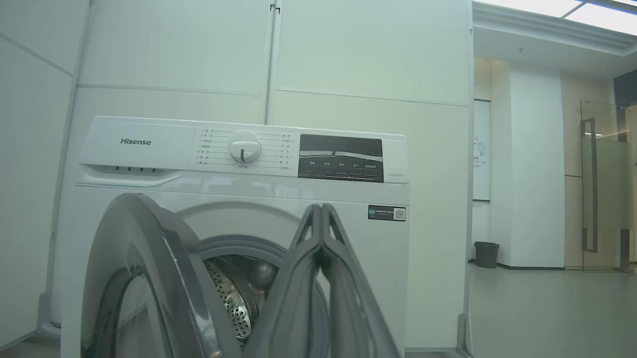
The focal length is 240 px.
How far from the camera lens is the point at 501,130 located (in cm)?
310.0

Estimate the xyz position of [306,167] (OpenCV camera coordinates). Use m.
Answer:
(-0.017, -0.009, 0.416)

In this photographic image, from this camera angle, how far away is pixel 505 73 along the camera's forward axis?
307.4 cm

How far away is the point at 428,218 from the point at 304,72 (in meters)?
0.840

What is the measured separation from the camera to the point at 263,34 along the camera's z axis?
40.15 inches

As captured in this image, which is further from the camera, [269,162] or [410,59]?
[410,59]

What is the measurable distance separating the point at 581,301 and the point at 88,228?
3081 millimetres

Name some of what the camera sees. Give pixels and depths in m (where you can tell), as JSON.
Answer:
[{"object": "door", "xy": [149, 249]}, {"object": "dark bin", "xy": [485, 254], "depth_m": 3.151}]

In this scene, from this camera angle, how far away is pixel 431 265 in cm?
108.7

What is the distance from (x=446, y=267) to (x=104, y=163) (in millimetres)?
1247

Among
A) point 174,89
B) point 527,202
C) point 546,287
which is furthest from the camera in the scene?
point 527,202

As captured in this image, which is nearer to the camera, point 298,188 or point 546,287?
point 298,188

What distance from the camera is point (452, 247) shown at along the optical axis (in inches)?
43.46

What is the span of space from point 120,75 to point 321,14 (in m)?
0.871

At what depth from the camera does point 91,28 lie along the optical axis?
96.2cm

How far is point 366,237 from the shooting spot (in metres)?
0.407

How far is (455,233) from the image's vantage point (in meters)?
1.107

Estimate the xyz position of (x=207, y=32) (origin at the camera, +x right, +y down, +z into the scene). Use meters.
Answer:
(-0.456, -0.585, 1.002)
